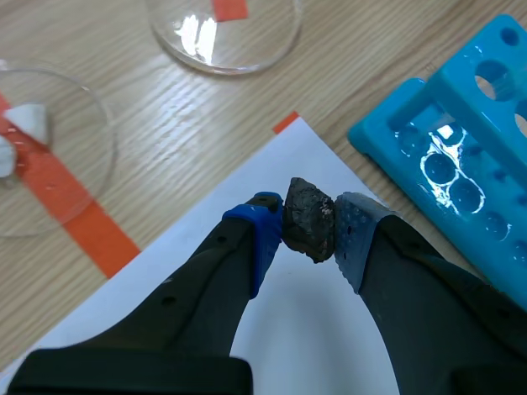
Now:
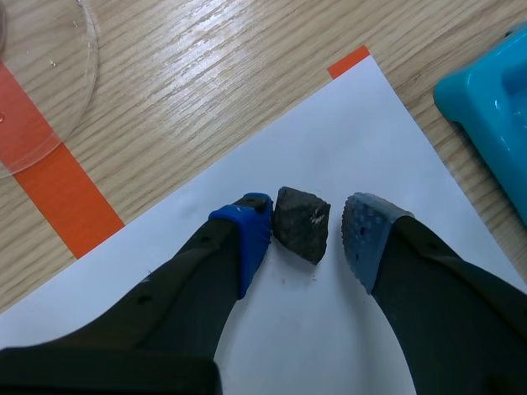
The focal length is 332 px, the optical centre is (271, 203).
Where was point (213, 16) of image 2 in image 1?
[190, 104]
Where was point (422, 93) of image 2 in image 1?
[339, 137]
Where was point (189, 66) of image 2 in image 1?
[177, 138]
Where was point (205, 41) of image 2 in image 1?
[186, 121]
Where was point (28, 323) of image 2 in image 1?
[76, 330]
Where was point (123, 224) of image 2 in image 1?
[140, 251]
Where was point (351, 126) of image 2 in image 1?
[293, 165]
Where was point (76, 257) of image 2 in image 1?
[108, 278]
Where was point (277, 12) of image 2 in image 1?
[233, 96]
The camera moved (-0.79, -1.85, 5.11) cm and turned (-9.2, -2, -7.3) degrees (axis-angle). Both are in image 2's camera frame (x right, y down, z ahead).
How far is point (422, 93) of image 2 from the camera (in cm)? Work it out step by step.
In image 1: (339, 137)
Lens distortion: small
Without the rotation = (339, 137) rotated by (9.2, 2, 7.3) degrees = (366, 89)
Parallax in x = 366 - 422 = -56 px
Pixels from centre = 366 - 271 = 95 px
Depth = (focal length * move right - pixels from centre * move ahead) / parallax = (332 * (-0.79) - 95 * 5.11) / (-56) = (-262.28 - 485.45) / (-56) = -747.73 / (-56) = 13.4 cm
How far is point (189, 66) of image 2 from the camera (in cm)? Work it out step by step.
In image 1: (177, 138)
Lens distortion: small
Without the rotation = (177, 138) rotated by (9.2, 2, 7.3) degrees = (198, 70)
Parallax in x = 198 - 189 = 9 px, too small to triangulate
Depth ~ 12.2 cm
